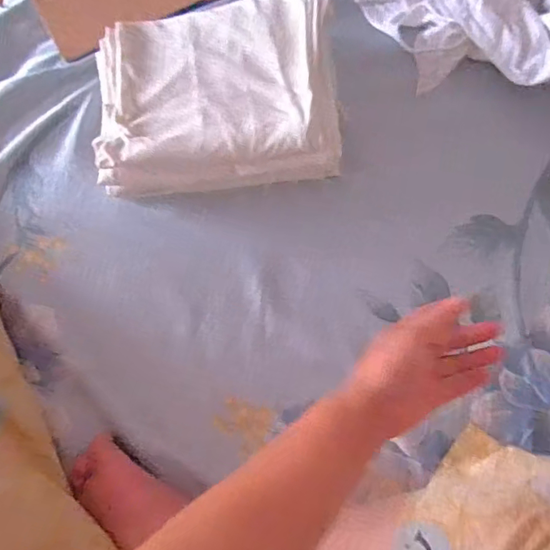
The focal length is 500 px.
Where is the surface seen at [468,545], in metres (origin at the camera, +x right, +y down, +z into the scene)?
(0.150, 0.208, 0.392)

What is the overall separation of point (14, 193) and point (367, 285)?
431mm

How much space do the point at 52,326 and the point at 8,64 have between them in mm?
362

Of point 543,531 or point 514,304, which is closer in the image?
point 543,531

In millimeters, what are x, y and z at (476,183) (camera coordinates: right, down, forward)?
(238, -108, 581)

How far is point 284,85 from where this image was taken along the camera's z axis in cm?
53.1

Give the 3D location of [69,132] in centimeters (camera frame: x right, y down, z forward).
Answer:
(-24.8, -17.3, 60.7)

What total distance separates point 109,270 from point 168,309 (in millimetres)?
82

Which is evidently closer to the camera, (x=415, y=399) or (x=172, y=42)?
(x=415, y=399)

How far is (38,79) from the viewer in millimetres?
639

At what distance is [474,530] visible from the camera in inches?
15.55

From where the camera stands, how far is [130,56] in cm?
56.4

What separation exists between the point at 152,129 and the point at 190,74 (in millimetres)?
82

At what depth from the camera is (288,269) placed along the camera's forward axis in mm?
570

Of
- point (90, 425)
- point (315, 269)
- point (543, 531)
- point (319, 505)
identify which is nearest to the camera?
point (319, 505)

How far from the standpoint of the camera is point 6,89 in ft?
2.082

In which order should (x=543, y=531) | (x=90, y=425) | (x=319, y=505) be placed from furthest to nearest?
(x=90, y=425)
(x=543, y=531)
(x=319, y=505)

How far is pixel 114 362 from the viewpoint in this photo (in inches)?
21.40

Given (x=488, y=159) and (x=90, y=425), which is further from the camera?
(x=488, y=159)

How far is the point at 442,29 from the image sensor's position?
606mm

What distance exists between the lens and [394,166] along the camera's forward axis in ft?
1.956

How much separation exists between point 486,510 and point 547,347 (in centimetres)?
21.2

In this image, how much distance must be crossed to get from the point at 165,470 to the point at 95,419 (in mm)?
89
